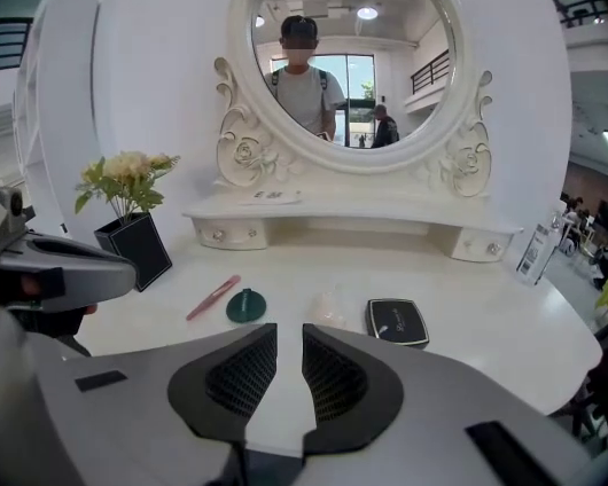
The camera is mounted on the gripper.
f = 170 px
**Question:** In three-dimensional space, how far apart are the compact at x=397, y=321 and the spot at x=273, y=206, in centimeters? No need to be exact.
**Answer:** I get 25 centimeters.

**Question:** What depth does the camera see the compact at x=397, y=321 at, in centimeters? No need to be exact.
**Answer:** Roughly 18 centimeters.

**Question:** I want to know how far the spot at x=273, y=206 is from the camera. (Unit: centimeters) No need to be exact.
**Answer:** Somewhere near 30 centimeters.

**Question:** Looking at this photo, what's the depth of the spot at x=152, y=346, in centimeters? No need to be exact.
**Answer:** Its depth is about 16 centimeters.

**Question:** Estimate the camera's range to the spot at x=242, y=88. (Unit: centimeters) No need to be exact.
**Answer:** Roughly 27 centimeters.

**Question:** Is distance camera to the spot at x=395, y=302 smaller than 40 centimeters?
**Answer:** yes

